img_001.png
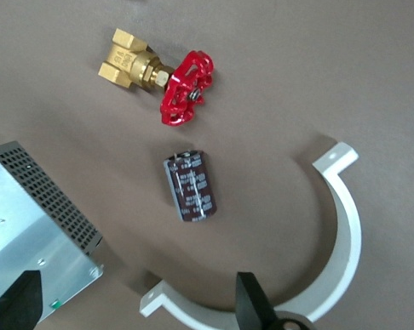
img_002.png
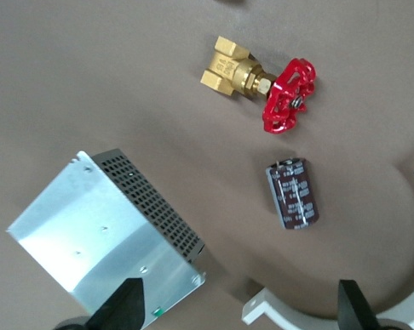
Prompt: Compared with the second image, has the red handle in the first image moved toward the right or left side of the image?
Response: Left.

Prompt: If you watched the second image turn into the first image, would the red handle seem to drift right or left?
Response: Left.

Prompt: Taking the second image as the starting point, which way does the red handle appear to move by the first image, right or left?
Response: Left.

